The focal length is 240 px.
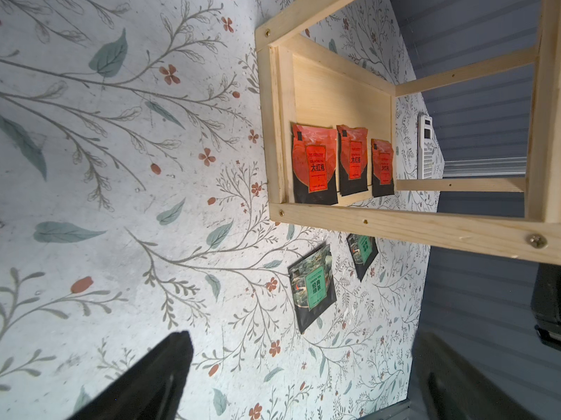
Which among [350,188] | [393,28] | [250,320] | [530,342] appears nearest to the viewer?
[250,320]

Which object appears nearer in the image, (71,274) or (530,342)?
(71,274)

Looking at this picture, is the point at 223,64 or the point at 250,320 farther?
the point at 250,320

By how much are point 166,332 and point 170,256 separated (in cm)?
5.7

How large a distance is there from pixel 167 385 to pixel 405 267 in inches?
23.91

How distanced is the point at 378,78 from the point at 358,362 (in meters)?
0.47

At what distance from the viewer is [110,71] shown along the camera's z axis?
165 mm

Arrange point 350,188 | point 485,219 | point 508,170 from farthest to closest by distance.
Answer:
point 508,170, point 350,188, point 485,219

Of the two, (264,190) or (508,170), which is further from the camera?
(508,170)

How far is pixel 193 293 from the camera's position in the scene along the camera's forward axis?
211 mm

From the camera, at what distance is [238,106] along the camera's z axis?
23.0 centimetres

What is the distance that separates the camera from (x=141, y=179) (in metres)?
0.18

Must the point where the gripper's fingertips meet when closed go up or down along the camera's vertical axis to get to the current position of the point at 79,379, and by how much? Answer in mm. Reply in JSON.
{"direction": "down", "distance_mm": 53}

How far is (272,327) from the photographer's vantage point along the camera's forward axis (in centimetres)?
27.6

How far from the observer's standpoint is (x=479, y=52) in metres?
0.48

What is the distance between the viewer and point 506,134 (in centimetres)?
62.7

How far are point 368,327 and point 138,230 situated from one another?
43.2cm

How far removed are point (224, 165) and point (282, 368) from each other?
23.8cm

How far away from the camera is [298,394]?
12.37 inches

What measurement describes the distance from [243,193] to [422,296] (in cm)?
69.1

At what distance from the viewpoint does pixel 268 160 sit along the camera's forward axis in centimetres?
25.1

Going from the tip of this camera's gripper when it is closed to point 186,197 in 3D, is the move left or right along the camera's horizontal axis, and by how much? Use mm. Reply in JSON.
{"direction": "left", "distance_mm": 85}

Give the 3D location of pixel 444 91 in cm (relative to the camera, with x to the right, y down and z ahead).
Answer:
(42.9, -29.2, 58.2)

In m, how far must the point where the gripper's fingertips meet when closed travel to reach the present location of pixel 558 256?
0.13

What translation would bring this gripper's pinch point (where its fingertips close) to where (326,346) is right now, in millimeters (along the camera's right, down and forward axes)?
(64, 144, 258)

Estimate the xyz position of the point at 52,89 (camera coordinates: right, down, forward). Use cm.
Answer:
(-13.2, -6.6, 14.8)

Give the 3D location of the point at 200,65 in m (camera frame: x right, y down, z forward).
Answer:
(-0.067, -0.114, 0.204)
